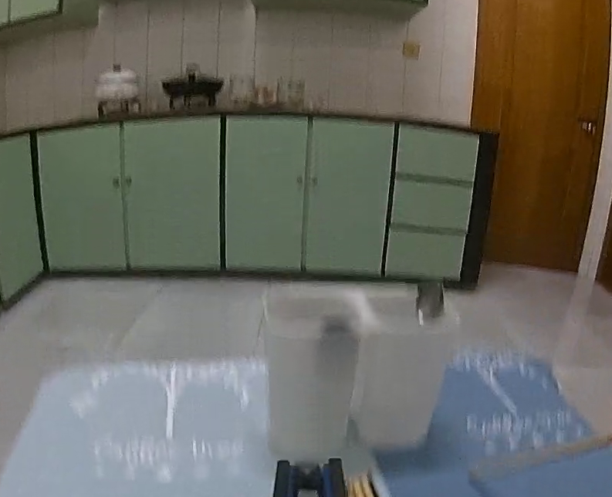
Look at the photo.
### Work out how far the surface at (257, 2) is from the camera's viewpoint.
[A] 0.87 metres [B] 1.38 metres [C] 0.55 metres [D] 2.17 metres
[D] 2.17 metres

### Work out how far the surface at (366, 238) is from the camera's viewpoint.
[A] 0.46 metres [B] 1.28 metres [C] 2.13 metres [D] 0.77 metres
[C] 2.13 metres

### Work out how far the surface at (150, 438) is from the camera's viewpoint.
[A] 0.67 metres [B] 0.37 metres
[B] 0.37 metres

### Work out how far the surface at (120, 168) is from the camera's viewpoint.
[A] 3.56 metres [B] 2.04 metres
[B] 2.04 metres

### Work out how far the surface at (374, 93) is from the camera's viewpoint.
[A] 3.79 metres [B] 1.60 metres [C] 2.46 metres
[C] 2.46 metres

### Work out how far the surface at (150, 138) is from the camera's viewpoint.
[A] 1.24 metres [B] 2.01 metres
[B] 2.01 metres

